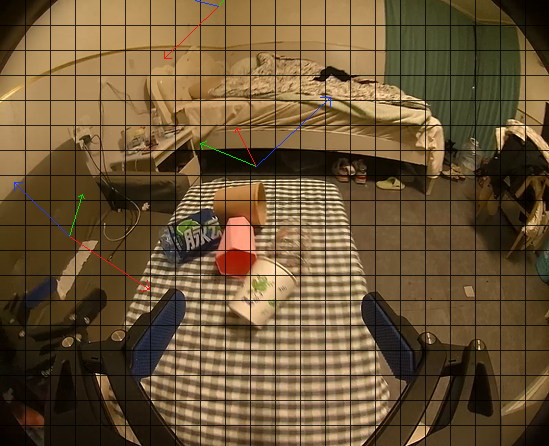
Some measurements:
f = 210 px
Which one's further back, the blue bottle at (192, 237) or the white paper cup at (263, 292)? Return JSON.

{"answer": "blue bottle"}

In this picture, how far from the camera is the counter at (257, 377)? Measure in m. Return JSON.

{"answer_m": 0.226}

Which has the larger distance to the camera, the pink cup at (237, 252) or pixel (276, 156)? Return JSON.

{"answer": "pixel (276, 156)"}

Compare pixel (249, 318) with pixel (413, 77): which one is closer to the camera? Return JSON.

{"answer": "pixel (249, 318)"}

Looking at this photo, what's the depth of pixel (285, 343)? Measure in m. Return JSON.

{"answer_m": 0.261}

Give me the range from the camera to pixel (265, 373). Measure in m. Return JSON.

{"answer_m": 0.231}

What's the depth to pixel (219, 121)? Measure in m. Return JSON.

{"answer_m": 1.294}

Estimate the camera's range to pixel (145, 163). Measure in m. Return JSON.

{"answer_m": 0.932}

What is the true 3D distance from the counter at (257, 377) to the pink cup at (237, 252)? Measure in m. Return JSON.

{"answer_m": 0.181}

